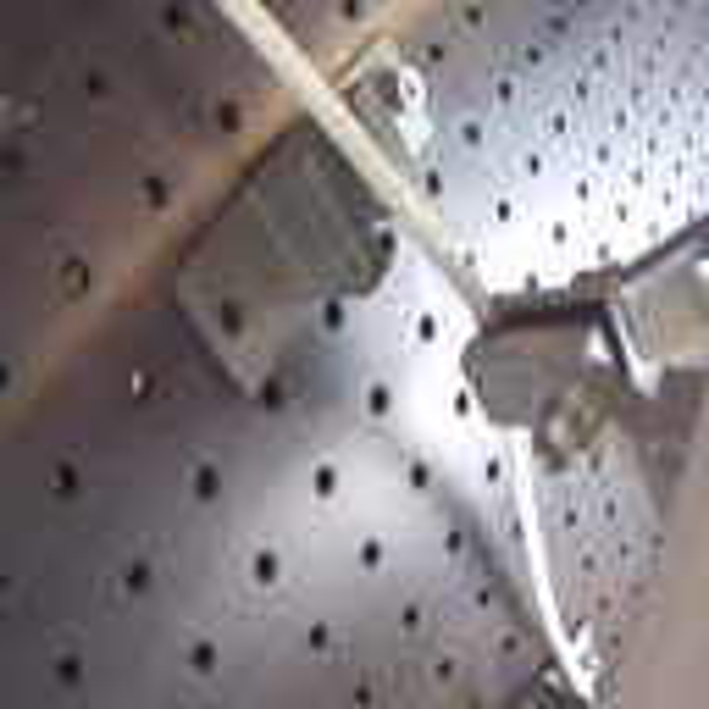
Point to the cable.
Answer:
(351,130)

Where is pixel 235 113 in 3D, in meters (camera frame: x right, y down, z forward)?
(-0.033, -0.048, 0.146)

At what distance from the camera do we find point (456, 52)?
0.187 m

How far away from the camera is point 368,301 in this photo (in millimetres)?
167

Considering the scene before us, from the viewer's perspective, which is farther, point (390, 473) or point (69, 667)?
point (390, 473)

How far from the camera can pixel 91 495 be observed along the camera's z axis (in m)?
0.124

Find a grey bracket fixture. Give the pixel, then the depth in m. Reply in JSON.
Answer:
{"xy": [285, 252], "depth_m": 0.147}

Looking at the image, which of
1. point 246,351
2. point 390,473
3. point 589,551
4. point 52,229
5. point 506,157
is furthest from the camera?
point 589,551

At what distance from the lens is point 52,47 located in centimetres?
11.4

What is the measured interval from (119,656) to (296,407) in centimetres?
6.8

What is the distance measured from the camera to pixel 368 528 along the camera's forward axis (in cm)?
17.0

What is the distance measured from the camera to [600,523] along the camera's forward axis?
9.81 inches

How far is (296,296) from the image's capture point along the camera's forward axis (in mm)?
149

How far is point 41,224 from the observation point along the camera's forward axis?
11.5 centimetres

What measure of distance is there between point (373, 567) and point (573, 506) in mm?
107

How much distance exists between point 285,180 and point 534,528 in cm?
12.9

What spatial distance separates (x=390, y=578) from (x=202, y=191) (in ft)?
0.337

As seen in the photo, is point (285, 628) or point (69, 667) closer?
point (69, 667)

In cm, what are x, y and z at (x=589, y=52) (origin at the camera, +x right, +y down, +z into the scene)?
(10.4, -10.4, 23.6)
